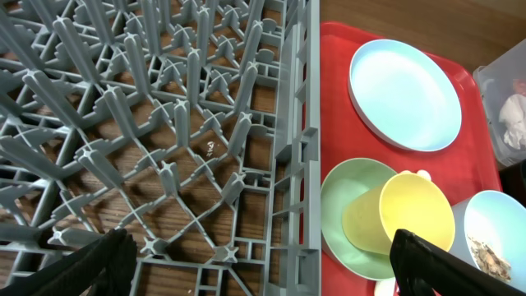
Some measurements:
left/right distance from the fingertips to the pale blue plate seen at x=404, y=98
Measure in centimeters. Reply in plain English. Answer: For the pale blue plate seen at x=404, y=98: 21.2 centimetres to the right.
Would you say the yellow cup is less than 10 centimetres from the gripper's fingertips? Answer: No.
How far forward until the jaws are level with the pale blue bowl seen at x=490, y=214? Measure in centimeters. Tell me briefly. Answer: Something like 19.4 centimetres.
Fingertips: closer than 40 centimetres to the pale green bowl seen at x=358, y=173? Answer: Yes.
